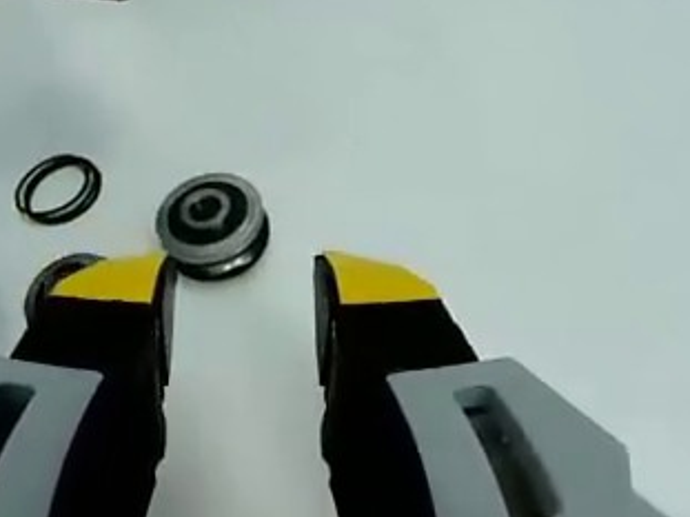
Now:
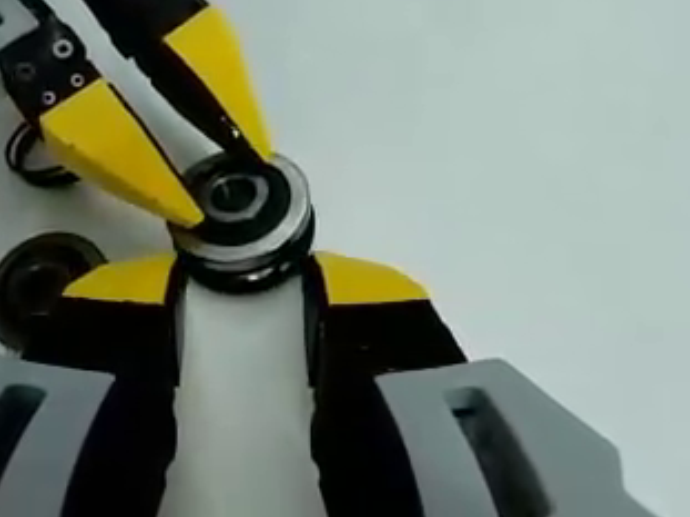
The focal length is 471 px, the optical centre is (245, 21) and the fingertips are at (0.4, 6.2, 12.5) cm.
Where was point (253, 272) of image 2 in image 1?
[227, 265]
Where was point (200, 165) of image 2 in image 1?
[181, 187]
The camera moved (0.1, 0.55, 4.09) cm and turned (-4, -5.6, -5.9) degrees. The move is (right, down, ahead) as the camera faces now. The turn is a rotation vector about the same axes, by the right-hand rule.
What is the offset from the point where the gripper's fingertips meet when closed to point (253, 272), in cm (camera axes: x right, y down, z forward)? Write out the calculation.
In image 1: (227, 265)
Lens distortion: large, but it mostly cancels out here
Without the rotation = (227, 265) rotated by (4, 5.6, 5.9) degrees = (250, 224)
Disparity in y = 224 − 272 = -48 px
Pixels from centre = 224 − 21 = 203 px
Depth = (focal length × move down − pixels from centre × move ahead) ÷ disparity = (471 × 0.55 − 203 × 4.09) ÷ (-48) = (259.05 − 830.27) ÷ (-48) = -571.22 ÷ (-48) = 11.9 cm
Right of the camera ≈ 0.2 cm
Down from the camera ≈ 7.1 cm
Offset = (right, down, depth) − fingertips = (0.2, 7.1, 11.9) − (0.4, 6.2, 12.5) = (-0.2, 0.9, -0.6) cm
Would the fingertips close on that exact spot? yes
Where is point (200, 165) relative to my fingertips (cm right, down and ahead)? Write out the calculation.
In image 1: (181, 187)
Lens distortion: too large to triangulate
Estimated depth ≈ 13.7 cm
Right of the camera = (x − centre x) × depth ÷ focal length = (200 − 245) × 13.7 ÷ 471 = -1.3 cm
Down from the camera = (y − centre y) × depth ÷ focal length = (165 − 21) × 13.7 ÷ 471 = 4.2 cm
Offset = (right, down, depth) − fingertips = (-1.3, 4.2, 13.7) − (0.4, 6.2, 12.5) = (-1.7, -2.0, 1.2) cm
Would the fingertips close on that exact spot? no
